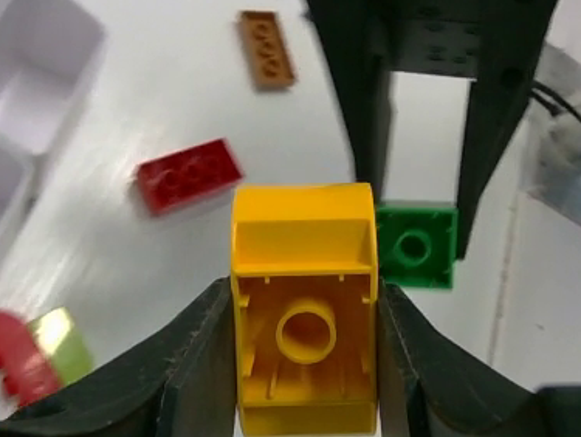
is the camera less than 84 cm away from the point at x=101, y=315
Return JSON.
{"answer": true}

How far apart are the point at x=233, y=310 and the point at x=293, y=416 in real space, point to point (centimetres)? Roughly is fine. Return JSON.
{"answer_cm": 3}

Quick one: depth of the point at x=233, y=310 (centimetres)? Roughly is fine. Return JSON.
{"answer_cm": 13}

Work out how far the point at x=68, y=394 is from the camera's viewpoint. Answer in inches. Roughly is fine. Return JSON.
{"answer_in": 3}

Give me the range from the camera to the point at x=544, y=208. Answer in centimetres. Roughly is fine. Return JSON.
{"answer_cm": 55}

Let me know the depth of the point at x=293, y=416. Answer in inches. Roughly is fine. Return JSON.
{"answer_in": 5}

